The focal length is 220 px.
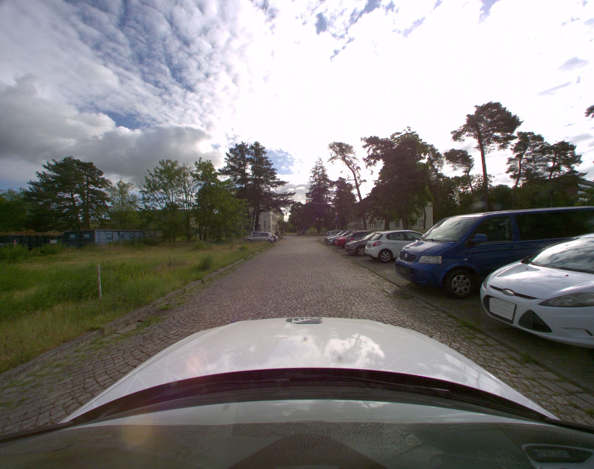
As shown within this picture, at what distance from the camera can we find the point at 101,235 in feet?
66.0

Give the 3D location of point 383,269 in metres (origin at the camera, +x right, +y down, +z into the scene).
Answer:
(3.23, 1.41, 8.77)

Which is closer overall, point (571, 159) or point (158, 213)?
point (158, 213)

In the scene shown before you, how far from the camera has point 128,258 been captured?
1435 centimetres

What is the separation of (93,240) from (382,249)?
77.9 ft

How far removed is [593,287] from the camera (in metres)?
2.68

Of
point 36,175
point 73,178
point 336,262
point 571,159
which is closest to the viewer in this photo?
point 336,262

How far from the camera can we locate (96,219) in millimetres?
49810

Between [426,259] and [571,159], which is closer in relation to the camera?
[426,259]

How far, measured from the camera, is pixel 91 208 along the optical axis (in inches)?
1950

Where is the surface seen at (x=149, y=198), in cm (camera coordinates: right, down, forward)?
(-1655, -378, 2426)

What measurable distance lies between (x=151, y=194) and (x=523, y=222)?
30610 millimetres

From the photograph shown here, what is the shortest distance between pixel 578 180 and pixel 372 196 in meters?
41.1

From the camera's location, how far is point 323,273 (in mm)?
7800

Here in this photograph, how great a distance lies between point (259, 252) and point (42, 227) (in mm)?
56195

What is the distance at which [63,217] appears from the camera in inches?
1726

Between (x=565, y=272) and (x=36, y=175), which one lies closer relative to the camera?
(x=565, y=272)

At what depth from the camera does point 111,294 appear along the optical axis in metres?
5.00

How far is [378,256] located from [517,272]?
22.9 ft

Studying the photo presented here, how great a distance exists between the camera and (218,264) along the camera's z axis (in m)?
9.76

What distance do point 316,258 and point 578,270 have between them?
9.60m

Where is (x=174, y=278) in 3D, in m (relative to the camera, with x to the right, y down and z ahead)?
(-3.94, 1.39, 6.94)

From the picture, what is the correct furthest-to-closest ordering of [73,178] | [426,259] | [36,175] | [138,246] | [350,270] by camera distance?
[73,178]
[36,175]
[138,246]
[350,270]
[426,259]
